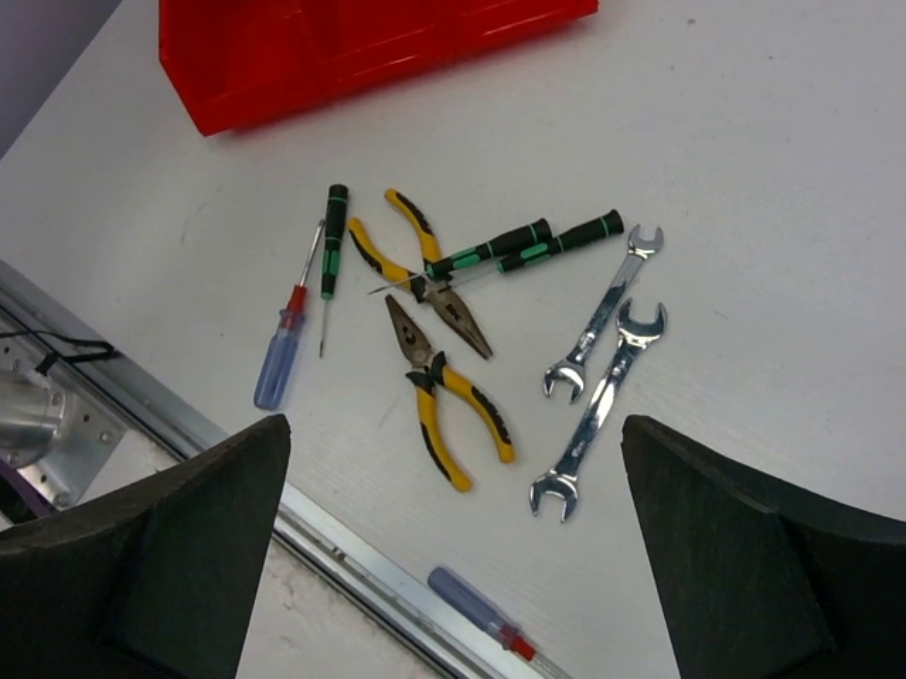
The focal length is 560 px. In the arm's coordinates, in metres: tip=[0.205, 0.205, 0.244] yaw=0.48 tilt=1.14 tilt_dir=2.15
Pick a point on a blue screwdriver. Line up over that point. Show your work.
Blue screwdriver: pixel (279, 361)
Spot straight below the gripper: (536, 479)
Error right in the picture: about -0.197 m
Error up in the picture: about 0.094 m
Picture right, in the arm's axes = (cos(yaw), sin(yaw)) = (cos(0.48), sin(0.48)) = (0.887, 0.462)
Picture up, in the arm's axes = (-sin(yaw), cos(yaw)) = (-0.462, 0.887)
Move = error right * picture right + error up * picture up = -0.197 * (0.887, 0.462) + 0.094 * (-0.462, 0.887) = (-0.218, -0.008) m
New position = tip + move = (0.205, 0.205) + (-0.218, -0.008) = (-0.013, 0.197) m
Length of the move = sqrt((-0.218)^2 + (-0.008)^2) = 0.218 m
Lined up before moving (within 0.02 m)? 0.218 >= 0.02, so no
